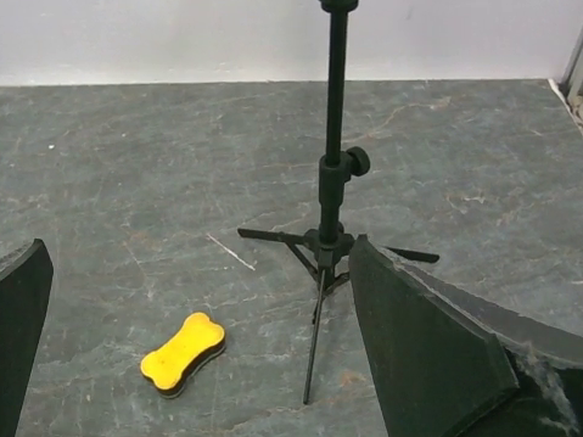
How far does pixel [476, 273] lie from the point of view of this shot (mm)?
505 mm

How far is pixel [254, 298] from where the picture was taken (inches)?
19.2 in

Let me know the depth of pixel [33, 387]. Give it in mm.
423 mm

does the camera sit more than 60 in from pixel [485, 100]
No

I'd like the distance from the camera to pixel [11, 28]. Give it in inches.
28.5 in

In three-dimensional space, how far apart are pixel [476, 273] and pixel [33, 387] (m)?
0.401 m

